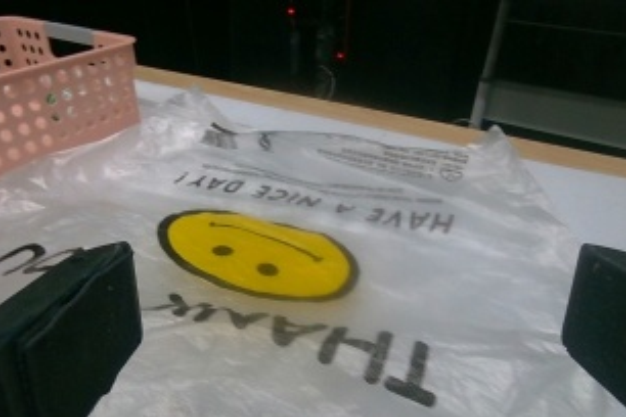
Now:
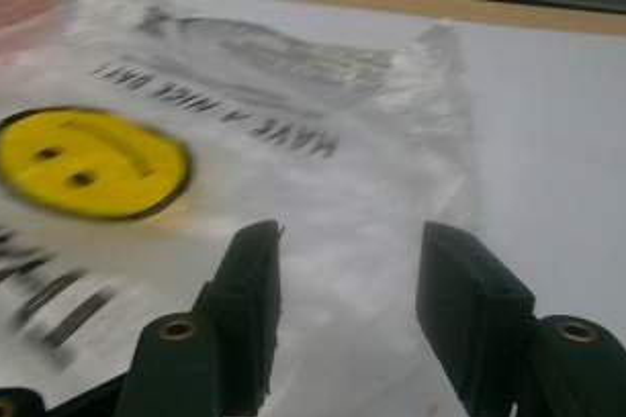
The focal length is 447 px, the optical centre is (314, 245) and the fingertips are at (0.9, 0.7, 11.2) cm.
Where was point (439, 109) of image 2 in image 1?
[517, 189]
